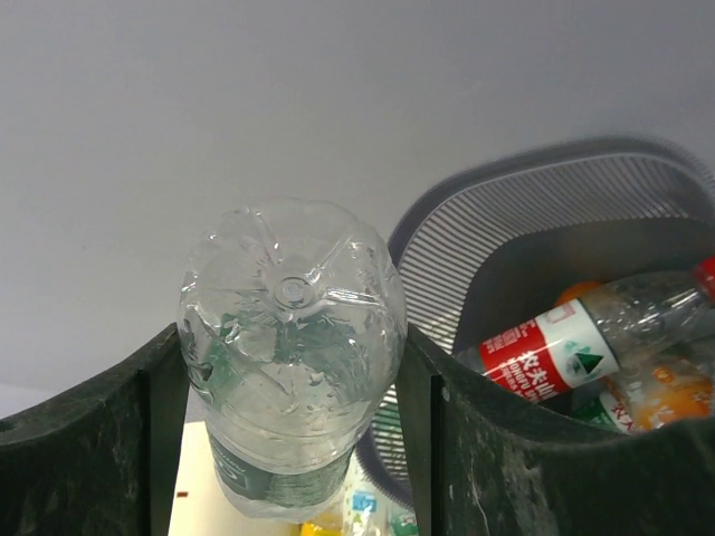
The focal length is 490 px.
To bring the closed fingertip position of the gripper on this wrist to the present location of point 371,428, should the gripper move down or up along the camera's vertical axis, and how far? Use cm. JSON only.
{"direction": "down", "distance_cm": 10.7}

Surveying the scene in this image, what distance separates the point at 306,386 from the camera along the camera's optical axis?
13.0 cm

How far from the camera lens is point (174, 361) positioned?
0.118 metres

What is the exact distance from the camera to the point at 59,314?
0.689m

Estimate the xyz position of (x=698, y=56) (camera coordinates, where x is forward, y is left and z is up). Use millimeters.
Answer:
(410, -271, 169)

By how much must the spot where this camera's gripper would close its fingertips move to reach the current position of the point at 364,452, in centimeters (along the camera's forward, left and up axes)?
(21.7, -2.5, -12.0)

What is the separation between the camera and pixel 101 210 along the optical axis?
51.6 centimetres

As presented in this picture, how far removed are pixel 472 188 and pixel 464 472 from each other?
0.325 metres

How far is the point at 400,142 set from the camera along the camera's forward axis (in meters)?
0.464

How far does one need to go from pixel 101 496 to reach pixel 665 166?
0.308 m

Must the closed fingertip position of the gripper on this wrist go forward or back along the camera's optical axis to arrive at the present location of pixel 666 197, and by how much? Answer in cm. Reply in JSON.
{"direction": "forward", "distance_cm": 17.3}

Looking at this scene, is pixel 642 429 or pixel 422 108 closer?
pixel 642 429

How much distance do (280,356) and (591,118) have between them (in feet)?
1.425

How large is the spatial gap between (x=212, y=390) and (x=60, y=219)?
1.645 feet

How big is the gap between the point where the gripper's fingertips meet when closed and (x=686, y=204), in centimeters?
27.9

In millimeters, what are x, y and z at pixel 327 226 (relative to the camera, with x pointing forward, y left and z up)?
(142, 9, 12)

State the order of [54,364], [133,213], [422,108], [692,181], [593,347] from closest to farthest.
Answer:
[692,181]
[593,347]
[422,108]
[133,213]
[54,364]

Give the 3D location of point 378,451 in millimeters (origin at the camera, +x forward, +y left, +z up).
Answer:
(368, -15, -139)

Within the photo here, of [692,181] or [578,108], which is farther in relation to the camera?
[578,108]

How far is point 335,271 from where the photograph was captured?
137 mm

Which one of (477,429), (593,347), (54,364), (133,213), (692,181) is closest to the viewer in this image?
(477,429)

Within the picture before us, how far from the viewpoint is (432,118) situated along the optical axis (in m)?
0.442

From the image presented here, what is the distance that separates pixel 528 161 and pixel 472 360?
16.6 cm

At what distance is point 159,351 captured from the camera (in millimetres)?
112

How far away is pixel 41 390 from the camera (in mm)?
915

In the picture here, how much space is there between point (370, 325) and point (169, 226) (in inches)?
18.44
